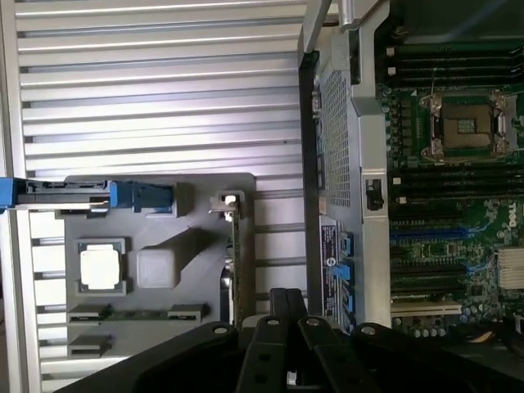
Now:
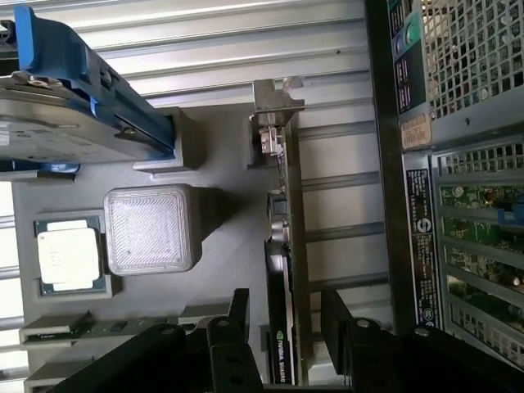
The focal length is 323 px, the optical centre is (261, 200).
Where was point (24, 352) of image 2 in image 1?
[65, 328]
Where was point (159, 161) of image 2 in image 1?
[161, 214]
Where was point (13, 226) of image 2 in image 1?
[63, 244]
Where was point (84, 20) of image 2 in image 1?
[118, 110]
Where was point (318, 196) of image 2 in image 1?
[266, 236]
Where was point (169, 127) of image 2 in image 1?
[169, 194]
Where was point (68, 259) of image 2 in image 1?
[99, 269]
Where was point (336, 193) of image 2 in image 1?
[278, 235]
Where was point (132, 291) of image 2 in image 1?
[138, 292]
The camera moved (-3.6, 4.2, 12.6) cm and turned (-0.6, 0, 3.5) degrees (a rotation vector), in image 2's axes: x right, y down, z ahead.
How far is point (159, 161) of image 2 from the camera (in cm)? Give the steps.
In image 1: (161, 214)
Lens distortion: small
With the camera's turn undone = (161, 214) rotated by (0.6, 0, -3.5) degrees = (162, 217)
Disparity in y = 217 - 161 = 56 px
Pixels from centre = 217 - 200 = 17 px
Depth = (focal length * move down - pixels from centre * move ahead) / disparity = (323 * 4.2 - 17 * 12.6) / 56 = (1356.6 - 214.2) / 56 = 1142.4 / 56 = 20.4 cm
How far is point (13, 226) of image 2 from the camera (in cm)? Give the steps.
In image 1: (63, 244)
Lens distortion: small
With the camera's turn undone = (63, 244) rotated by (0.6, 0, -3.5) degrees = (66, 253)
Disparity in x = 66 - 13 = 53 px
Pixels from centre = 66 - 261 = -195 px
Depth = (focal length * move right - pixels from centre * move ahead) / disparity = (323 * (-3.6) - (-195) * 12.6) / 53 = (-1162.8 - (-2457)) / 53 = 1294.2 / 53 = 24.4 cm
